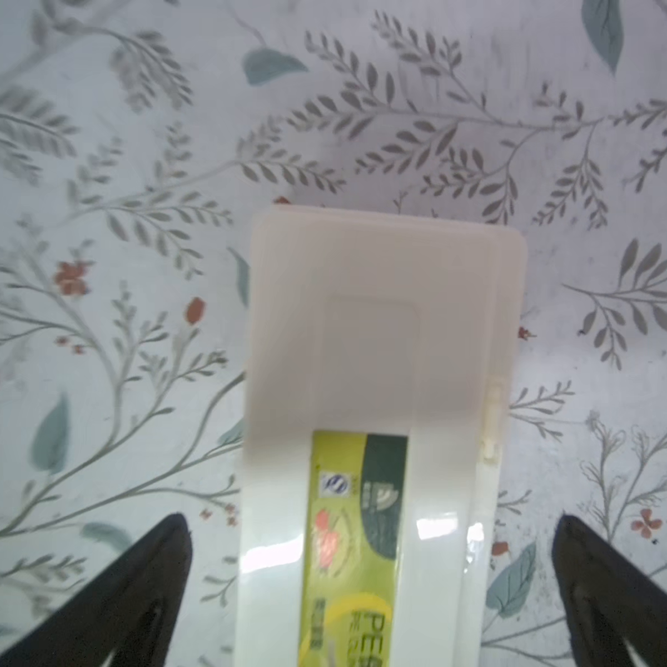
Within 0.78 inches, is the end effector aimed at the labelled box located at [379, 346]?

no

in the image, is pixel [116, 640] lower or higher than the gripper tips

lower

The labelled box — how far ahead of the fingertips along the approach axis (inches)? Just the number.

1.5

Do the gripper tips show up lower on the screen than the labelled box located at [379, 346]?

yes

